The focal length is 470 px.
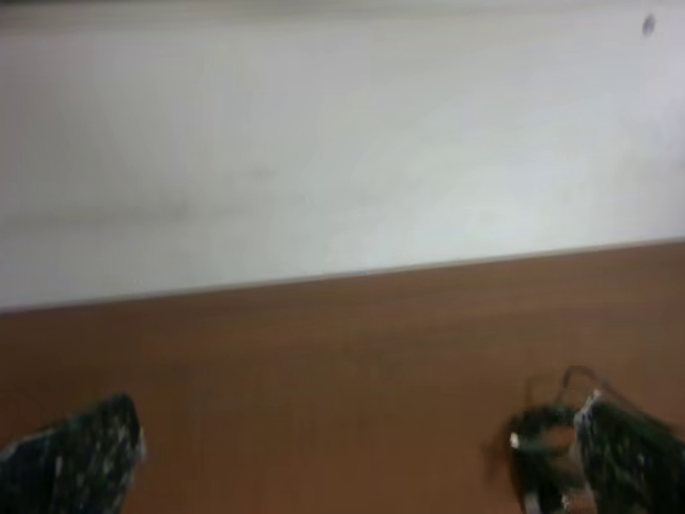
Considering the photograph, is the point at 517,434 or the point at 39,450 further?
the point at 517,434

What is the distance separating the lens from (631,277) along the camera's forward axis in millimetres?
665

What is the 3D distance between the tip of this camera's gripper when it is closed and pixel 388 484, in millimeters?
356

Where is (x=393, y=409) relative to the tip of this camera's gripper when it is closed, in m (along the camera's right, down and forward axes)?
(0.049, 0.125, 0.386)

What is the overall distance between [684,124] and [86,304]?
0.925 meters

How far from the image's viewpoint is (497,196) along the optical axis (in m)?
0.686

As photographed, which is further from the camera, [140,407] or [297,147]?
[297,147]

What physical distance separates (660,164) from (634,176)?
0.139 ft

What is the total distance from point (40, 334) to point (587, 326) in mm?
722

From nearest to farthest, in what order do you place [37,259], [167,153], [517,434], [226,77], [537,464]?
[537,464]
[517,434]
[226,77]
[167,153]
[37,259]

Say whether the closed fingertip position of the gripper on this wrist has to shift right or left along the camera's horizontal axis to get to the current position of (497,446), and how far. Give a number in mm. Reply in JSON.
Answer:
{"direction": "right", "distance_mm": 143}

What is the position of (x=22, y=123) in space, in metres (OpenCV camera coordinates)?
(-0.389, -0.163, 0.586)

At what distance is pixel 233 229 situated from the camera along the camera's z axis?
26.64 inches

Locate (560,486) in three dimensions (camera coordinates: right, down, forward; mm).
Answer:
(188, 198, 386)

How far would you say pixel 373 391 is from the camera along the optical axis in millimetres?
506

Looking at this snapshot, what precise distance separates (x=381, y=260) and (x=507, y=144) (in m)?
0.251

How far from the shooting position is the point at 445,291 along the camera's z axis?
2.179ft

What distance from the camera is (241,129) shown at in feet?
2.002

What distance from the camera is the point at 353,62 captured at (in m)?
0.582

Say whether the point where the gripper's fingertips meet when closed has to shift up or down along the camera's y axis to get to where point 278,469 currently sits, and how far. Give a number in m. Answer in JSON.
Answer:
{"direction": "down", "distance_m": 0.162}

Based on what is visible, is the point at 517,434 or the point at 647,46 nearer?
the point at 517,434

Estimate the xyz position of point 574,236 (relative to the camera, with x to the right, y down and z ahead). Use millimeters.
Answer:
(378, -34, 730)

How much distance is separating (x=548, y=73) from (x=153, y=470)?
0.658 m

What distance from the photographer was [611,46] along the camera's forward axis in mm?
595

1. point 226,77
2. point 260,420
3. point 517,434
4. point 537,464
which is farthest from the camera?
point 226,77

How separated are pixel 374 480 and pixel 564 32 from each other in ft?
1.914

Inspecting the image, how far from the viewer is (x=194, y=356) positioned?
0.580 metres
